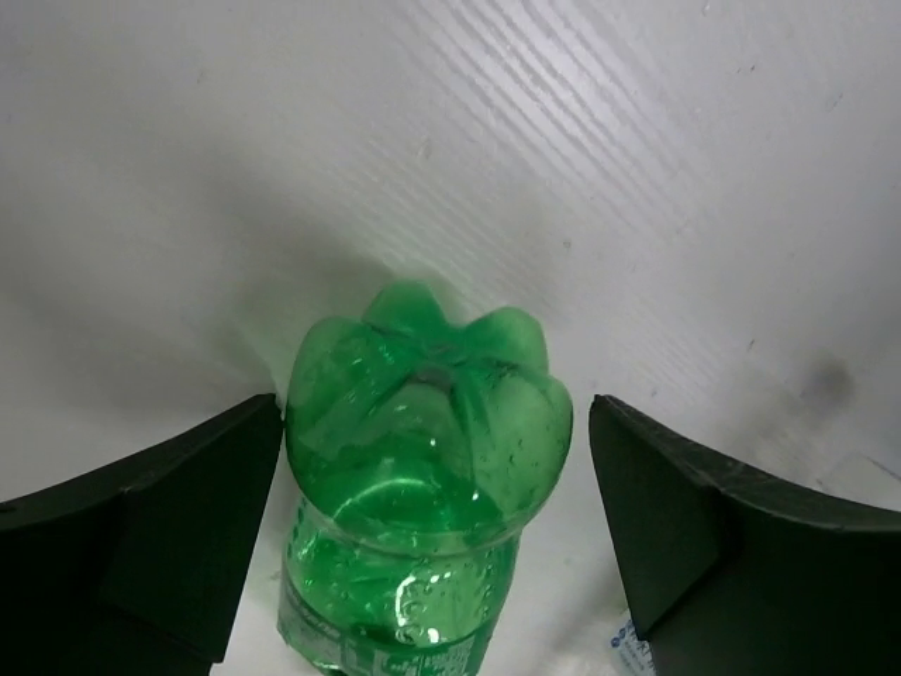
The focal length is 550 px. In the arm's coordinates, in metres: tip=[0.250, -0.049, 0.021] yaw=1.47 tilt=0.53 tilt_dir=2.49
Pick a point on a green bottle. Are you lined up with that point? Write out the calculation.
Green bottle: at (430, 426)
Spot straight below the gripper: (432, 405)
Gap right in the picture ≈ -0.011 m
Gap up in the picture ≈ 0.023 m (measured in the arm's xy plane; from this camera angle, the point appears below the landing spot)
Picture right, in the arm's axes = (cos(yaw), sin(yaw)) = (cos(1.47), sin(1.47)) = (0.101, 0.995)
Picture up, in the arm's axes = (-sin(yaw), cos(yaw)) = (-0.995, 0.101)
Move = gap right × picture right + gap up × picture up = -0.011 × (0.101, 0.995) + 0.023 × (-0.995, 0.101) = (-0.024, -0.009) m
Goal = tip + move = (0.250, -0.049) + (-0.024, -0.009) = (0.226, -0.058) m
Distance to move = √((-0.024)² + (-0.009)²) = 0.026 m
Lined up (within 0.02 m)? 0.026 ≥ 0.02, so no
